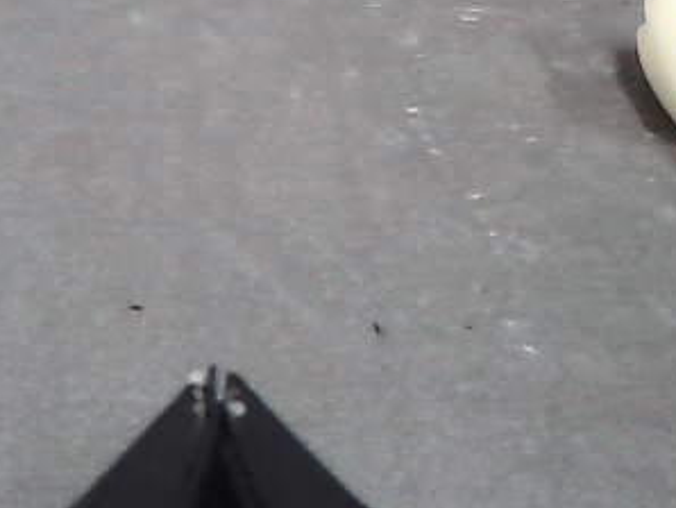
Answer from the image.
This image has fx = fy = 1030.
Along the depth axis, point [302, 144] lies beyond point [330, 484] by 28.1cm.
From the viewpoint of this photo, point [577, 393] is 30.3cm away.
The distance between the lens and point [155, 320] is 29.7cm.
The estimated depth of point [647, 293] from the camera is 34.5cm.
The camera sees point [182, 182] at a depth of 35.3cm.
